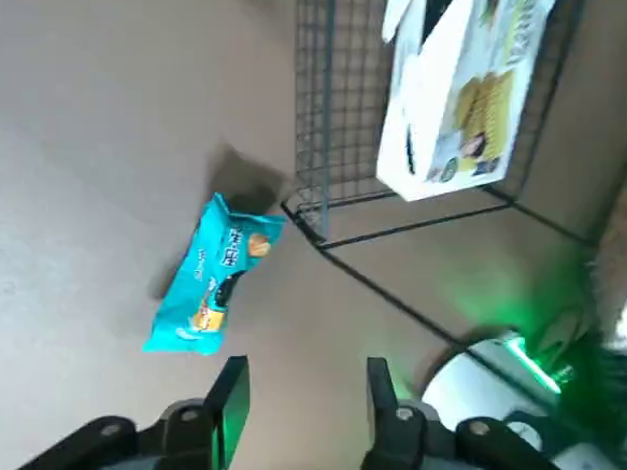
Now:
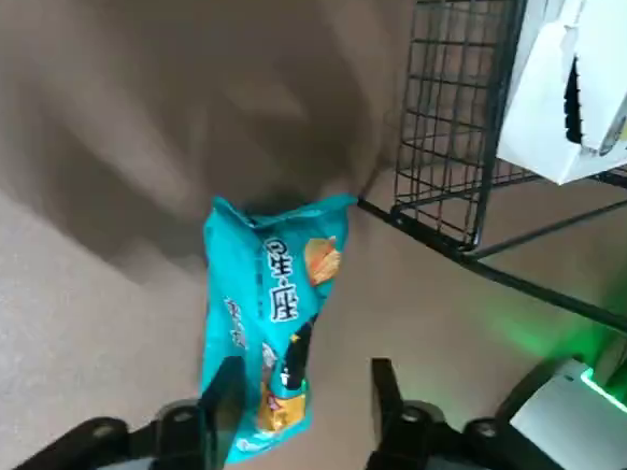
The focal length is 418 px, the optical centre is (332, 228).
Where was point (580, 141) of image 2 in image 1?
[415, 175]
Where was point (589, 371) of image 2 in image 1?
[520, 340]
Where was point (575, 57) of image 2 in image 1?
[409, 124]
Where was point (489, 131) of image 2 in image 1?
[328, 177]
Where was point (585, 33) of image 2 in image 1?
[412, 109]
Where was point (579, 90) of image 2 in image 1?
[412, 144]
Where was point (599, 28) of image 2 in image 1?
[418, 108]
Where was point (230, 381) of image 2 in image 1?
on the gripper
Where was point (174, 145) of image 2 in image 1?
[157, 178]
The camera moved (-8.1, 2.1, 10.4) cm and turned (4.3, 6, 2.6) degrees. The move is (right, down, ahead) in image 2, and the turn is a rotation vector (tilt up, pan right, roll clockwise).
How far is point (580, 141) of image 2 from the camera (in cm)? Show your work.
In image 1: (415, 175)
Lens distortion: small
Without the rotation = (415, 175) rotated by (-4.3, -6, -2.6) degrees = (368, 205)
Shift in x = 368 - 580 = -212 px
Pixels from centre = 368 - 332 = 36 px
Depth = (focal length * move right - pixels from centre * move ahead) / shift = (418 * (-8.1) - 36 * 10.4) / (-212) = (-3385.8 - 374.4) / (-212) = -3760.2 / (-212) = 17.7 cm
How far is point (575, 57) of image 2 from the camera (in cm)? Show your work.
In image 1: (409, 124)
Lens distortion: small
Without the rotation = (409, 124) rotated by (-4.3, -6, -2.6) degrees = (360, 156)
Shift in x = 360 - 575 = -215 px
Pixels from centre = 360 - 332 = 28 px
Depth = (focal length * move right - pixels from centre * move ahead) / shift = (418 * (-8.1) - 28 * 10.4) / (-215) = (-3385.8 - 291.2) / (-215) = -3677 / (-215) = 17.1 cm
